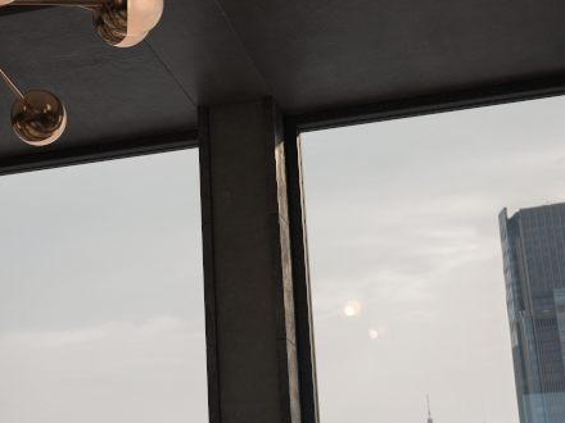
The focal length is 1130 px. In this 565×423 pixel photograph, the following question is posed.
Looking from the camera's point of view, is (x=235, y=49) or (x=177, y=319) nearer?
(x=235, y=49)

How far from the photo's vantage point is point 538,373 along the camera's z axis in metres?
5.13

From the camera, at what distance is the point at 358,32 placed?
494 centimetres

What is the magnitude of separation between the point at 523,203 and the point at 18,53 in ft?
7.93

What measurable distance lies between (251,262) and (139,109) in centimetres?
96

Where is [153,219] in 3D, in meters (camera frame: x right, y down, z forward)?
(-0.66, 0.04, 5.78)

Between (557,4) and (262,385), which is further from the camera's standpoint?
(262,385)

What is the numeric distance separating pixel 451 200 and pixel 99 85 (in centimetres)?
176

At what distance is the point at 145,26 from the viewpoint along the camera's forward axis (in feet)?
10.7

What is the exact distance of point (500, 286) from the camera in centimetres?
529

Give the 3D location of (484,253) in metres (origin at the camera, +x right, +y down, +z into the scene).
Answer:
(0.94, 0.20, 5.35)

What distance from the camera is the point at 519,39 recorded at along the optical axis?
5099 mm

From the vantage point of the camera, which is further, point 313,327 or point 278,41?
point 313,327

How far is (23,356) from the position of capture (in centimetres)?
572

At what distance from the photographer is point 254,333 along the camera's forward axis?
520cm

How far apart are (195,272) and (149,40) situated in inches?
51.3

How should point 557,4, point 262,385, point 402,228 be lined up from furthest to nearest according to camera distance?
point 402,228
point 262,385
point 557,4

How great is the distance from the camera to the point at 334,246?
5.52 metres

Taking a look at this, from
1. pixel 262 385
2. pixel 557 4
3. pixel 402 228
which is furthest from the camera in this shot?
pixel 402 228

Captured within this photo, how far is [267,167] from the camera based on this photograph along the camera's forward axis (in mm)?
5401

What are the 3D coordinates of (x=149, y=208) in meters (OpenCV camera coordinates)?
(-0.68, -0.02, 5.81)

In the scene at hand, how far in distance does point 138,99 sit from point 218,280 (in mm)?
963

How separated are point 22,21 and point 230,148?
4.22ft
